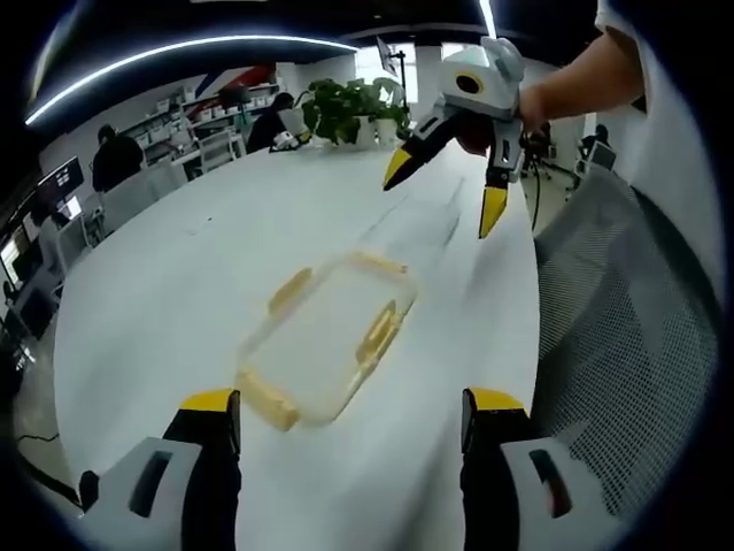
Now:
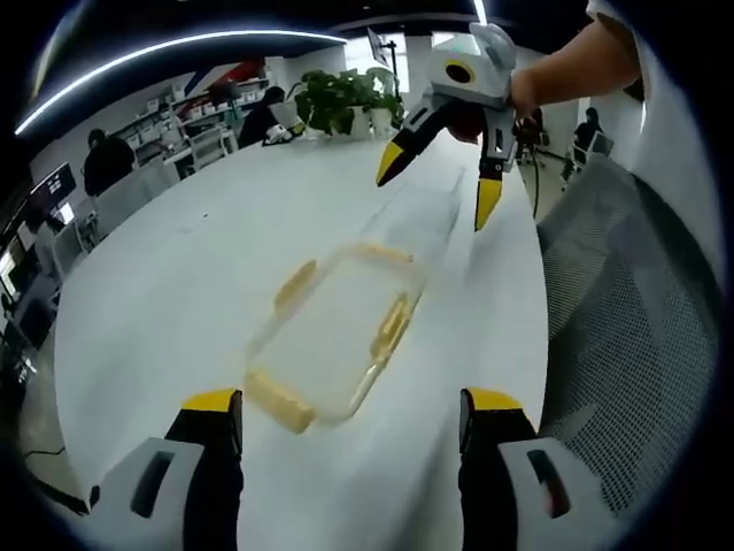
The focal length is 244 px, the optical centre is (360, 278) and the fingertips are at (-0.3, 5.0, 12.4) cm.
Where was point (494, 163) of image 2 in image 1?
[500, 172]
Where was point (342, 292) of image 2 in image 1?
[335, 300]
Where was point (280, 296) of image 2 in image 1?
[274, 300]
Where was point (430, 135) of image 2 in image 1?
[439, 144]
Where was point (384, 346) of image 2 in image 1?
[370, 353]
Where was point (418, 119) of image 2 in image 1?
[428, 127]
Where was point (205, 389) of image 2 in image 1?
[202, 389]
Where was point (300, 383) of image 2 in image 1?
[289, 385]
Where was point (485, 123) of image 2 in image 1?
[493, 134]
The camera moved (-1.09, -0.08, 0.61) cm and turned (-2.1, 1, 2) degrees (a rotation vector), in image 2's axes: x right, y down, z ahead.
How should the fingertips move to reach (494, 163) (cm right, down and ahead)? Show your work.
In image 1: (500, 172)
Lens distortion: too large to triangulate
Estimated depth ≈ 17.9 cm
Right of the camera ≈ 12.1 cm
Down from the camera ≈ -10.4 cm
Offset = (right, down, depth) - fingertips = (12.1, -10.4, 17.9) - (-0.3, 5.0, 12.4) = (12.4, -15.4, 5.5) cm
Would the fingertips close on that exact spot? no
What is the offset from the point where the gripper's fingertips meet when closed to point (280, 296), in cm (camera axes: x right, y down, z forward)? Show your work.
In image 1: (274, 300)
Lens distortion: small
Corrected for the turn = (274, 300) rotated by (2.1, -1, -2) degrees = (270, 294)
Shift in x = 270 - 280 = -10 px
Pixels from centre = 270 - 360 = -90 px
Depth = (focal length · move right - pixels from centre · move ahead) / shift = (244 · (-1.09) - (-90) · 0.61) / (-10) = (-265.96 - (-54.9)) / (-10) = -211.06 / (-10) = 21.1 cm
Right of the camera ≈ -7.2 cm
Down from the camera ≈ 1.6 cm
Offset = (right, down, depth) - fingertips = (-7.2, 1.6, 21.1) - (-0.3, 5.0, 12.4) = (-6.9, -3.4, 8.7) cm
Would the fingertips close on that exact spot? no
